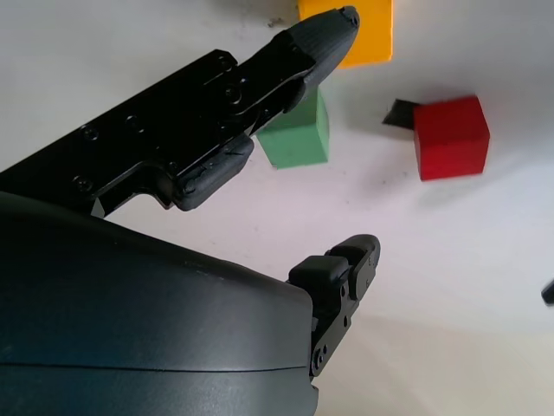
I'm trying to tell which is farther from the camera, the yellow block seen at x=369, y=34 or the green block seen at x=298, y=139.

The green block.

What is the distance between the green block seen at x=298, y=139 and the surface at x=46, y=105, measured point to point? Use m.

0.25 meters.

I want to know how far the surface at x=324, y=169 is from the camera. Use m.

0.36 meters.

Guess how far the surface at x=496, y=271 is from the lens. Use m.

0.51 meters.

